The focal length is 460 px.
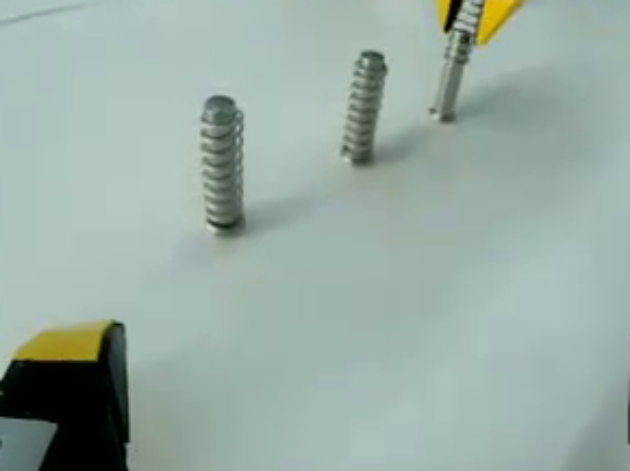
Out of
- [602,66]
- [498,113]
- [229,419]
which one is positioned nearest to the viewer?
[229,419]

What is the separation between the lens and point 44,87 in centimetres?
26.5

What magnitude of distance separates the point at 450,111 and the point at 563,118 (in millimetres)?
97

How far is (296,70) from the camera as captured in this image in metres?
0.31

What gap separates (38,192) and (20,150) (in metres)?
0.04

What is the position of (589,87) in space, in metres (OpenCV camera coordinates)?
(0.242, -0.121, 0.337)

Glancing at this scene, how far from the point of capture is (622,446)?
123mm

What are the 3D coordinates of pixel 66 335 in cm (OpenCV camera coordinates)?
(-5.8, 2.6, 9.6)

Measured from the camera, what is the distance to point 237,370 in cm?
14.7

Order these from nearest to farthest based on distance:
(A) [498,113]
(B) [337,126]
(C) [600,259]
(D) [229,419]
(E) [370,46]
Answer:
(D) [229,419] < (C) [600,259] < (B) [337,126] < (A) [498,113] < (E) [370,46]

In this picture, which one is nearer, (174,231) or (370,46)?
(174,231)

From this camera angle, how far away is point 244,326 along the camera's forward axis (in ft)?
0.53

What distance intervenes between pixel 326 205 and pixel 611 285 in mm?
137

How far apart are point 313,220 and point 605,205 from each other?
6.33 inches

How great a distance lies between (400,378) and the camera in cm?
14.9

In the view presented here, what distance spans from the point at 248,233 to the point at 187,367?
0.07m

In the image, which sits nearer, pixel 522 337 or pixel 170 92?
pixel 522 337

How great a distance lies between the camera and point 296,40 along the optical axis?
35.1 centimetres

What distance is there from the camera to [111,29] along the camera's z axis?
0.34 meters

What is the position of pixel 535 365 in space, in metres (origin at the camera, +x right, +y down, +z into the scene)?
(0.078, 0.052, 0.151)

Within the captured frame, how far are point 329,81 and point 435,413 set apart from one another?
0.23 meters

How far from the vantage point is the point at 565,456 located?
0.12 metres

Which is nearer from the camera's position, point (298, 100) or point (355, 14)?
point (298, 100)
